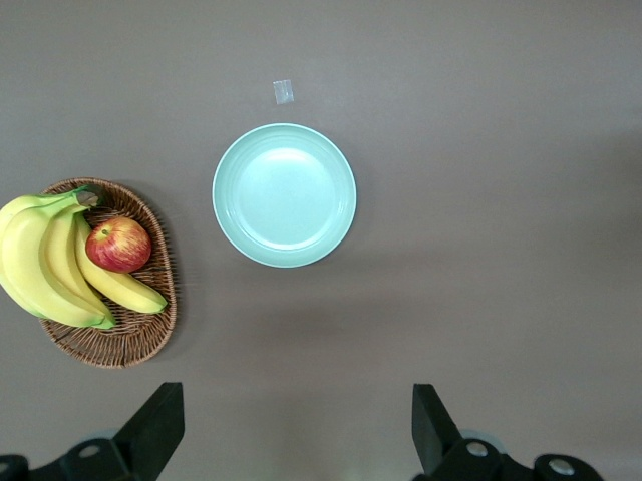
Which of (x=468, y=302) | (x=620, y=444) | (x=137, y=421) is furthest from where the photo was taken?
(x=620, y=444)

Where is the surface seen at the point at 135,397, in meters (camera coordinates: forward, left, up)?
(0.619, 0.302, -0.245)

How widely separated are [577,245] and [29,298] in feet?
2.444

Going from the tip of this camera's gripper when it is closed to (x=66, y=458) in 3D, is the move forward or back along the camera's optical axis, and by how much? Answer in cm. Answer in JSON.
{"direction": "back", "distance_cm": 6.3}

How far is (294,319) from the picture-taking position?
0.592 meters

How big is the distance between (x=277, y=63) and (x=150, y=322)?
0.417 meters

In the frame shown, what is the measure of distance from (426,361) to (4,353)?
66.1 cm

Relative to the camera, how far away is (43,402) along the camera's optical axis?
622 millimetres

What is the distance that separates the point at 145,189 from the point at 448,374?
536mm

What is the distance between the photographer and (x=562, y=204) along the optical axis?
558mm

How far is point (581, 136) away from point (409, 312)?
1.137ft

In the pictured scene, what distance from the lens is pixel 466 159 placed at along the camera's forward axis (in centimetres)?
54.6

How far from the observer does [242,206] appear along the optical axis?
0.554 metres

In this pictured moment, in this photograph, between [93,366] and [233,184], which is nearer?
[233,184]

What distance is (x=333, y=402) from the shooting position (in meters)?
0.620

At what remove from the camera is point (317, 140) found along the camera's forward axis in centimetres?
52.6

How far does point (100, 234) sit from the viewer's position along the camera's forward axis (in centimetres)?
50.3

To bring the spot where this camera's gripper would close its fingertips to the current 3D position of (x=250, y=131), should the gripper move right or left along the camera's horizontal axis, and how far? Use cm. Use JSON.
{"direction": "left", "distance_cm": 8.8}

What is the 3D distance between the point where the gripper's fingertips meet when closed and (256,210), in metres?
0.415

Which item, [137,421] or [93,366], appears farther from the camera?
[93,366]

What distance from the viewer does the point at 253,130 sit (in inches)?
20.33

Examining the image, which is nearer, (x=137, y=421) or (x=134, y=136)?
(x=137, y=421)

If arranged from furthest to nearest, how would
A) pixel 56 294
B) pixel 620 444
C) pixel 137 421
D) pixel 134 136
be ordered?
1. pixel 620 444
2. pixel 134 136
3. pixel 56 294
4. pixel 137 421

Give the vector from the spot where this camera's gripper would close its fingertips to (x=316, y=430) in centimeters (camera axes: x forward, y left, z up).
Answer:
(46.6, 0.2, -24.0)

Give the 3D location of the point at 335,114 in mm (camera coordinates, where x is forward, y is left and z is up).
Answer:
(536, -16, 180)

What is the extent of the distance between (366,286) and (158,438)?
1.540 ft

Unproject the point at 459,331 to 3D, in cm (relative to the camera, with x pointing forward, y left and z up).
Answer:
(59.5, -20.9, -13.3)
